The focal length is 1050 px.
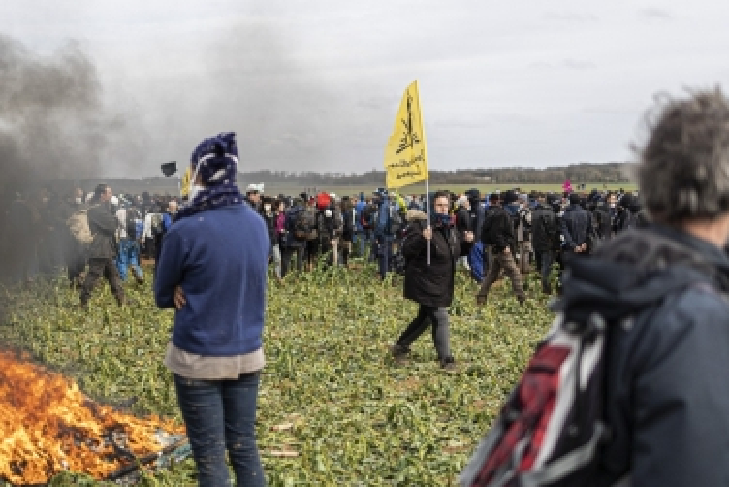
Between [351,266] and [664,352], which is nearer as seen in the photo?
[664,352]

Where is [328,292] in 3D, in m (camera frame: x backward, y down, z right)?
(-20.09, 0.93, -0.69)

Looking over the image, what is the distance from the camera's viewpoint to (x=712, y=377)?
7.14 ft

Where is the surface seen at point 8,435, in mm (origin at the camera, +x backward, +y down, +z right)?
(-7446, 1390, -2579)

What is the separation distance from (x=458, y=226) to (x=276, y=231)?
18.2ft

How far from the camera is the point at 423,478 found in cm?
739

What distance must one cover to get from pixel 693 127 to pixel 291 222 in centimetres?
2108

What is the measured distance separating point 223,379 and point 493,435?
284 cm

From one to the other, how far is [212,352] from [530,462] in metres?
2.99

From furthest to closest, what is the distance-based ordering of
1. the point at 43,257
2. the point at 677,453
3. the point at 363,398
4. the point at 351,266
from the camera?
the point at 351,266, the point at 43,257, the point at 363,398, the point at 677,453

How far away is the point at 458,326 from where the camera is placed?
1550 centimetres

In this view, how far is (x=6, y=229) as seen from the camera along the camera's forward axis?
941 cm

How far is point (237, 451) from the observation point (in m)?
5.32

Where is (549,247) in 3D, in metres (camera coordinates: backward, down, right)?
(-21.11, 0.08, 3.68)

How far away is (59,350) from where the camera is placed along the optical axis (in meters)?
13.3

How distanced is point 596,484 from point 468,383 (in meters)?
8.99

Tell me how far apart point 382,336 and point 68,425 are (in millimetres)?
7395

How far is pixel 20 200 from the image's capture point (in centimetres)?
1016

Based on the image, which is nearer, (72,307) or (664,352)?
(664,352)

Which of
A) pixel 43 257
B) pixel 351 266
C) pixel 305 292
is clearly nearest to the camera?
pixel 43 257

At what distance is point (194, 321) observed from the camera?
16.8 feet

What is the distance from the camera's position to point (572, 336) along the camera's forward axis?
2.34 m

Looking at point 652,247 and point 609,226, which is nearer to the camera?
point 652,247
